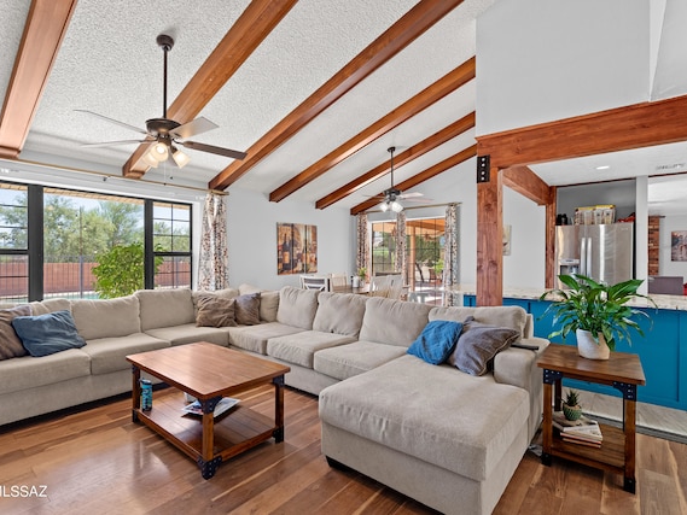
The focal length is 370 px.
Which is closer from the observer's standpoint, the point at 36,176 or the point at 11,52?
the point at 11,52

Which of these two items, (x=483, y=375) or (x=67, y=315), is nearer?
(x=483, y=375)

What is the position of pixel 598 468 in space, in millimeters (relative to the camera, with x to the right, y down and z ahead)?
(1457, 1213, 2195)

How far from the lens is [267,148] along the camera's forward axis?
4883mm

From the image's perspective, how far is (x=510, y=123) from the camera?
137 inches

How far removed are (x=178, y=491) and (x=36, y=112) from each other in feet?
12.3

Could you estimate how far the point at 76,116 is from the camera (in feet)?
12.1

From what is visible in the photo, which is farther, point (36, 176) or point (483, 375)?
point (36, 176)

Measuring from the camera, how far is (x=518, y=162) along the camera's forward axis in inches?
135

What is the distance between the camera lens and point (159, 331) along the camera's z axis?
3984mm

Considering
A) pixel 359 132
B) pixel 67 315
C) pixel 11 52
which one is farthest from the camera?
pixel 359 132

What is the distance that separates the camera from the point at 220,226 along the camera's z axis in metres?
5.89

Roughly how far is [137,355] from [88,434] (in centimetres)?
62

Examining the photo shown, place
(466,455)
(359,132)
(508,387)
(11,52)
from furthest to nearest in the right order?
(359,132) → (11,52) → (508,387) → (466,455)

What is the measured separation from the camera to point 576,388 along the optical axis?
355 centimetres

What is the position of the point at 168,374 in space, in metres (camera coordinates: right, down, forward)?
(-1.20, 0.80, 2.48)

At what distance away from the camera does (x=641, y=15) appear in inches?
114

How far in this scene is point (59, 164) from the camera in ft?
14.3

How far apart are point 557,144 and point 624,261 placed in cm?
264

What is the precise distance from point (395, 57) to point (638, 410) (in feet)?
12.8

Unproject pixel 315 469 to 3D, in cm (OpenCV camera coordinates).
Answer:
(-17, 128, 223)

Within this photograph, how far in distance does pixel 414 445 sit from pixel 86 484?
1831 mm

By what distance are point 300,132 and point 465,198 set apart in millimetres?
3963
